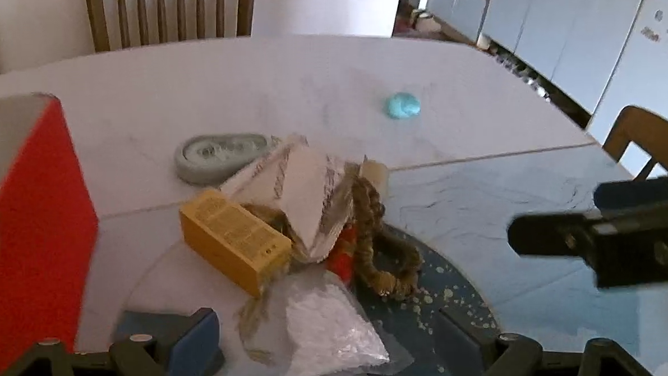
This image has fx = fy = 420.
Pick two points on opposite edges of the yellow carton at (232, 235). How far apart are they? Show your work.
Physical size ≈ 3.9 cm
Opposite edges: (212, 265), (249, 212)
Size in pixels = sqrt((249 - 212)^2 + (265 - 212)^2) = 65 px
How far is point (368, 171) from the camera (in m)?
0.272
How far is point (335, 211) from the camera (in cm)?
25.4
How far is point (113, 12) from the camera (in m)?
0.832
